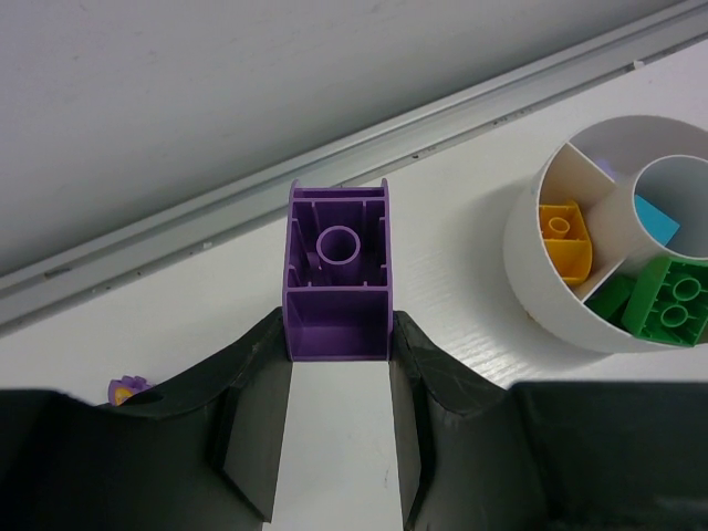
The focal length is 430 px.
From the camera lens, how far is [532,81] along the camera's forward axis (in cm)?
41.3

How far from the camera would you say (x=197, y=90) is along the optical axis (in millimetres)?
304

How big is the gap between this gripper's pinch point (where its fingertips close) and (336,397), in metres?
0.189

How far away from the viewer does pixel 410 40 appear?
35.0 centimetres

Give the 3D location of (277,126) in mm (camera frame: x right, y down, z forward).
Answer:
(-69, -126, 374)

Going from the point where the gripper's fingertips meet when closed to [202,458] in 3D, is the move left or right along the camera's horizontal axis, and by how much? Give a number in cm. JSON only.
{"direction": "left", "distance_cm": 1.7}

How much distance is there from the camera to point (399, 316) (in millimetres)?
135

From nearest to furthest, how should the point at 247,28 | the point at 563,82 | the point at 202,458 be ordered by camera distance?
the point at 202,458 → the point at 247,28 → the point at 563,82

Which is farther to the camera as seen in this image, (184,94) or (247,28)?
(184,94)

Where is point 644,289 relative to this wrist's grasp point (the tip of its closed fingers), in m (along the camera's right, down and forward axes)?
(0.162, -0.007, 0.084)

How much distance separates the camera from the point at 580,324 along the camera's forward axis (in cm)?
25.6

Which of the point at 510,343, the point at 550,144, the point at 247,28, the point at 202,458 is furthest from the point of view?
the point at 550,144

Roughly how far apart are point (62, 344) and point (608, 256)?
0.395 metres

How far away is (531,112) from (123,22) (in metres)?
0.333

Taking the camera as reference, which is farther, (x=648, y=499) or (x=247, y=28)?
(x=247, y=28)

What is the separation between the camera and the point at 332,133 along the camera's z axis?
0.410 meters

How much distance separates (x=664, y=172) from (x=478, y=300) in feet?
0.483

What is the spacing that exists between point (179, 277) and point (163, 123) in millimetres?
118

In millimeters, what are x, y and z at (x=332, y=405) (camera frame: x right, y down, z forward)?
(-18, 99, 320)

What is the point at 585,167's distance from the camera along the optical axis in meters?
0.267

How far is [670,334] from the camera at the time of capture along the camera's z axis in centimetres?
23.5

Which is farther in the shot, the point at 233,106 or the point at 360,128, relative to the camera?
the point at 360,128

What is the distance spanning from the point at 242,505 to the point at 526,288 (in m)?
0.249

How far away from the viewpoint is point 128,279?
35.9 centimetres

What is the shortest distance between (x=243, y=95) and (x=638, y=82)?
35.0cm

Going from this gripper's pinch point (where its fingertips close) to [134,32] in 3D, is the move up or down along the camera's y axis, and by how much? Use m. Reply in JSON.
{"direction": "up", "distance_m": 0.154}

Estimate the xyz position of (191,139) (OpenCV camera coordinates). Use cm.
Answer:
(-13.3, -10.6, 34.6)
